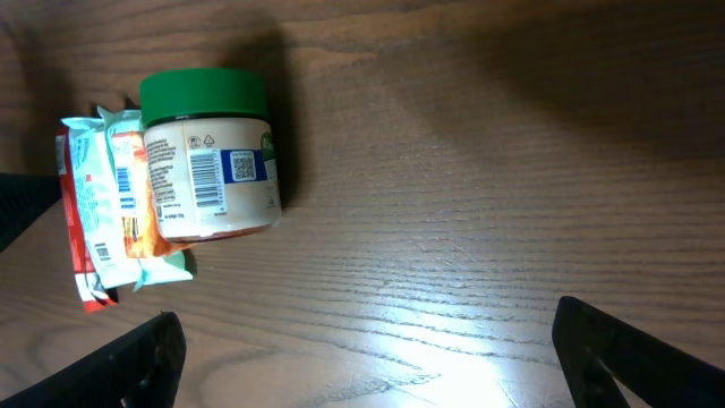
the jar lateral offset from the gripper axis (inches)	left: 2.9
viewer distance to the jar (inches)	7.1
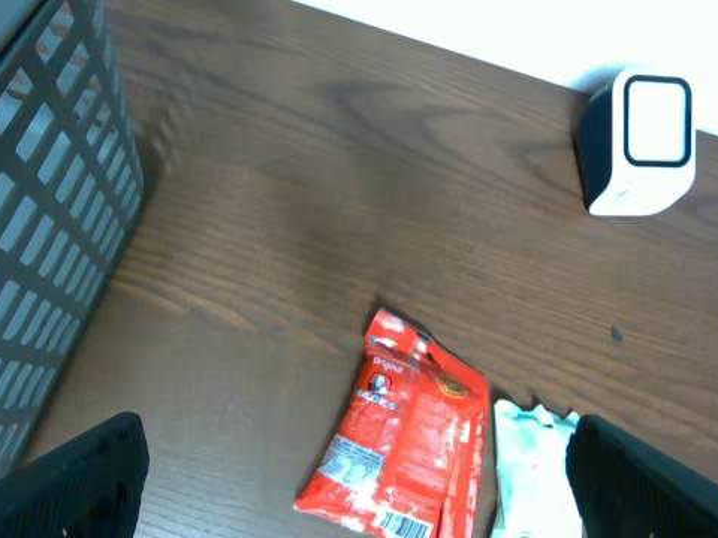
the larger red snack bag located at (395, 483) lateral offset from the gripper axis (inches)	right: 1.2
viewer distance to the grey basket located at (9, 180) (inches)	8.2
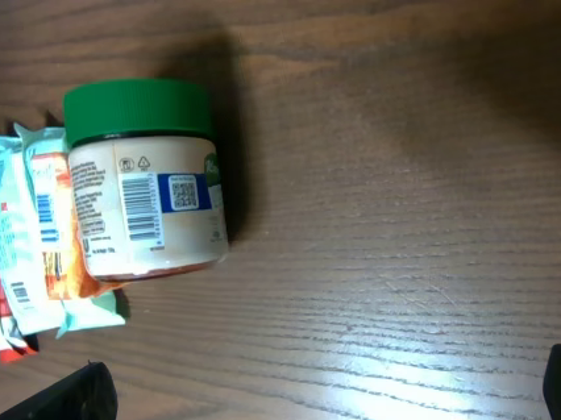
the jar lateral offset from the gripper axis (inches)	left: 2.9
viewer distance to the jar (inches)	7.1
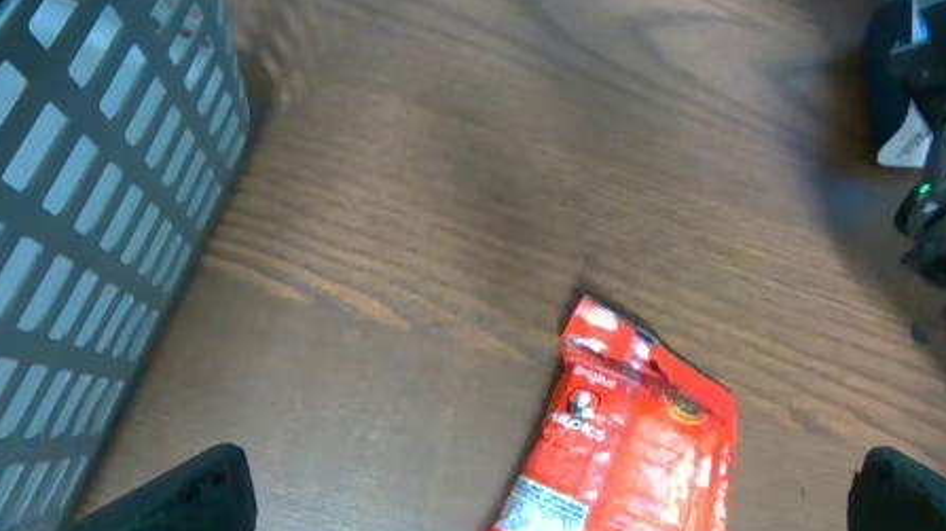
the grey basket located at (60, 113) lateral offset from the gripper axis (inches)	left: 5.6
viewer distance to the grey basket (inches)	7.9
